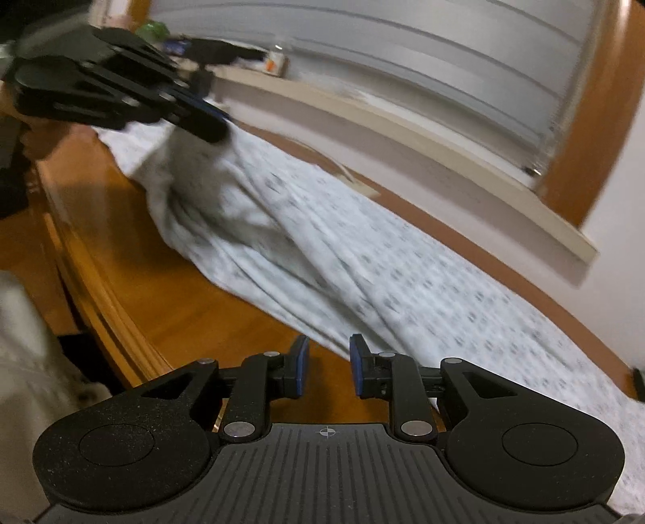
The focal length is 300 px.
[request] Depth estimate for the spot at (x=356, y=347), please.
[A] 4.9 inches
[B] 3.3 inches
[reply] [A] 4.9 inches
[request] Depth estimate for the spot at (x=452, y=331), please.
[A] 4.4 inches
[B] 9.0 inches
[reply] [B] 9.0 inches
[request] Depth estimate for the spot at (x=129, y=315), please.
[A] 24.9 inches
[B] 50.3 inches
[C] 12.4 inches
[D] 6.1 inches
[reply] [D] 6.1 inches
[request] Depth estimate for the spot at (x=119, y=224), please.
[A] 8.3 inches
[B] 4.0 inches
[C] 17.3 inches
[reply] [A] 8.3 inches
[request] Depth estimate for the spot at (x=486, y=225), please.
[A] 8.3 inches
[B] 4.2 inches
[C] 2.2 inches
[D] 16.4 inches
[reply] [D] 16.4 inches
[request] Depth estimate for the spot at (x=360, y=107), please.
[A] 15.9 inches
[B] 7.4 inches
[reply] [A] 15.9 inches
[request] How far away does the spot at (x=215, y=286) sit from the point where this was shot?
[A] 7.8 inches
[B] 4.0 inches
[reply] [A] 7.8 inches
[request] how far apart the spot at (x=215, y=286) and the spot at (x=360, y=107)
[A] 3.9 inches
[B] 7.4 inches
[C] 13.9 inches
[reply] [C] 13.9 inches
